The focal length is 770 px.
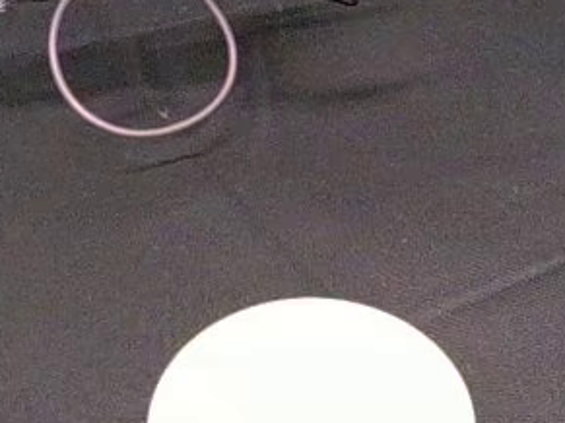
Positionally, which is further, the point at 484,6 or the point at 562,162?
the point at 484,6

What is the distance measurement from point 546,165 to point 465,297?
9.9 centimetres

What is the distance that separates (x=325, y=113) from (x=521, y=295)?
5.95 inches

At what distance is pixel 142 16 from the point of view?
49.3cm

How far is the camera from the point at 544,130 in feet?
1.236

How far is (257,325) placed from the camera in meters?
0.173

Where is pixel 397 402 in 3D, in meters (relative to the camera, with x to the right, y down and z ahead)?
(0.026, 0.043, 0.169)

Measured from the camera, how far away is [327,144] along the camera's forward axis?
14.68 inches

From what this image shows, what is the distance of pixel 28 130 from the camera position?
391 mm

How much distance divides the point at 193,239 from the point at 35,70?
18.6 centimetres

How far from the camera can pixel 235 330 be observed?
171mm

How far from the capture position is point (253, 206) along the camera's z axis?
13.20 inches

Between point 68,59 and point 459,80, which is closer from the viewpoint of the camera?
point 459,80

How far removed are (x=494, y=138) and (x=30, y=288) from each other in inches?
8.81

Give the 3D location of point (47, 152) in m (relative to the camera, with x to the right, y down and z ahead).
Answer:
(-0.115, -0.029, 0.376)

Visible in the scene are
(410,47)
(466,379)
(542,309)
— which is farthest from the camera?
(410,47)

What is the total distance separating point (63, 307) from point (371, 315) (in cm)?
15.8

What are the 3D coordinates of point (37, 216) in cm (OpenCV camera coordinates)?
(-10.8, 0.2, 33.4)

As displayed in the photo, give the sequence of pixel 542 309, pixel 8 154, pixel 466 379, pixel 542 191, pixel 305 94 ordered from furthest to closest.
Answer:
pixel 305 94 > pixel 8 154 > pixel 542 191 > pixel 542 309 > pixel 466 379

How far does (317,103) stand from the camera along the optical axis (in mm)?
403

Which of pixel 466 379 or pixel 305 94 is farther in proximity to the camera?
pixel 305 94

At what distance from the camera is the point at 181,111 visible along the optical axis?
399mm

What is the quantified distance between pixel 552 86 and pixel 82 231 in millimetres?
252
